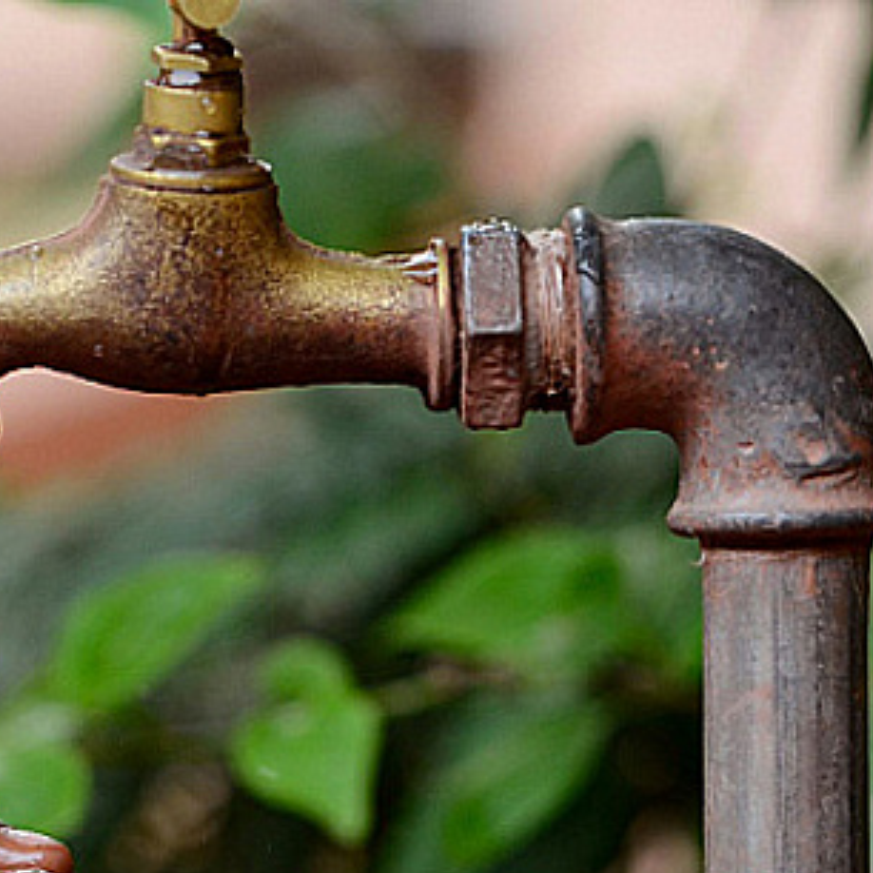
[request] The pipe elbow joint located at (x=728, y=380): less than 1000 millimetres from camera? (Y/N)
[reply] Y
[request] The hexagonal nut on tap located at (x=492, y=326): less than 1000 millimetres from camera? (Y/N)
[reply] Y
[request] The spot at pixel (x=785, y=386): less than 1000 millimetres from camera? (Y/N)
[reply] Y
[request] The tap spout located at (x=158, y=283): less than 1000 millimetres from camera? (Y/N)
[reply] Y
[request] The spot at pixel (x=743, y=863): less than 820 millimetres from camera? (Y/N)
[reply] Y
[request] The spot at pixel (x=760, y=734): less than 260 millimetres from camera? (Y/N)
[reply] N
